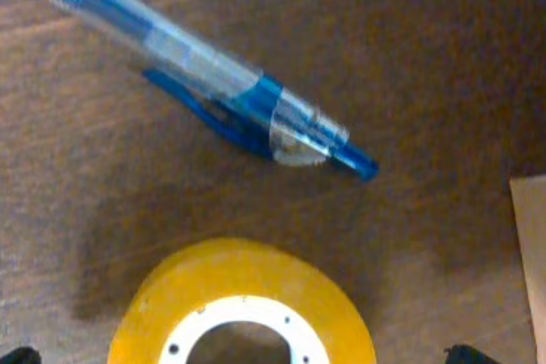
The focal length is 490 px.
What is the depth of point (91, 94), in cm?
10.9
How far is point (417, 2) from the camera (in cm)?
11.5
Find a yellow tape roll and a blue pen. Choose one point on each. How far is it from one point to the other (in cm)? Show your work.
Yellow tape roll: pixel (229, 280), depth ~ 9.6 cm
Blue pen: pixel (275, 124), depth ~ 10.4 cm
Offset in the image plane ~ 3.4 cm
Depth offset = 10.4 - 9.6 = 0.8 cm
Distance = sqrt(offset in the image plane**2 + depth offset**2) = sqrt(3.4**2 + 0.8**2) = 3.5 cm
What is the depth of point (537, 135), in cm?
12.0
